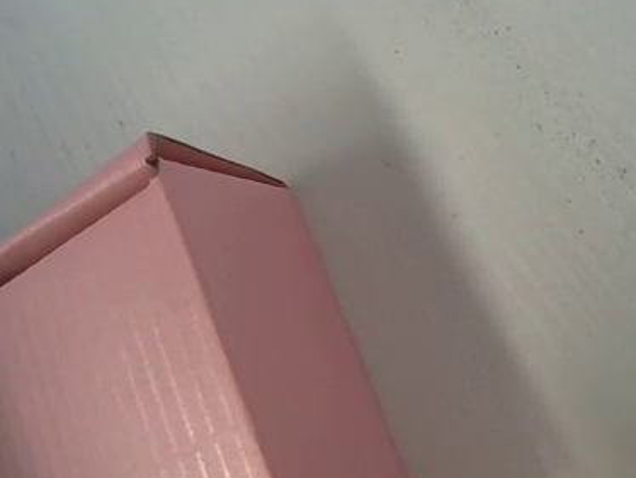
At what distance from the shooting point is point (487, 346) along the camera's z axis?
0.377 feet

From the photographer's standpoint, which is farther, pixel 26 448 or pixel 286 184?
pixel 286 184

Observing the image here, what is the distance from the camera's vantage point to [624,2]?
0.108 meters

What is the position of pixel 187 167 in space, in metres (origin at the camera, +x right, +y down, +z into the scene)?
(-0.020, -0.011, 0.108)

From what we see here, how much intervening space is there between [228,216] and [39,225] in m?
0.030

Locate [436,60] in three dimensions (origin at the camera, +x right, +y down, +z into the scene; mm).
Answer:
(22, -33, 125)

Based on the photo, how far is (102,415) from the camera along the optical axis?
100mm

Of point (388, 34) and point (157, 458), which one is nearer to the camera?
point (157, 458)

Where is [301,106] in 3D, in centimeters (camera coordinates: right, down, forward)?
(-0.3, -2.7, 14.0)

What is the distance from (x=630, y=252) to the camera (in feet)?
0.340

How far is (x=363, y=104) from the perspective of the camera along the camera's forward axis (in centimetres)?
13.2

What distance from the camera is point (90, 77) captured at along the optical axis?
0.174 m

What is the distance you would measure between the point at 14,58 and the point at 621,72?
15.7 centimetres

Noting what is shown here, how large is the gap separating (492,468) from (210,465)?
0.167ft

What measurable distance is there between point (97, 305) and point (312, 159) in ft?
0.177

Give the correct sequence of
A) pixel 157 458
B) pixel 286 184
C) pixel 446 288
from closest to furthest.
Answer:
pixel 157 458
pixel 446 288
pixel 286 184

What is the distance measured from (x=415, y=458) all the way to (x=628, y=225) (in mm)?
56

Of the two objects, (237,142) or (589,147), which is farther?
(237,142)

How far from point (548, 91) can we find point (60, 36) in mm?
128

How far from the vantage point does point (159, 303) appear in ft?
0.322

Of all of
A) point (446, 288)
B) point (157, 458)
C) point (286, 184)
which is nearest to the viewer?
point (157, 458)

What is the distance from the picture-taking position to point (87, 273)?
10.4cm

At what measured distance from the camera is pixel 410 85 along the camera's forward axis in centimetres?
12.7
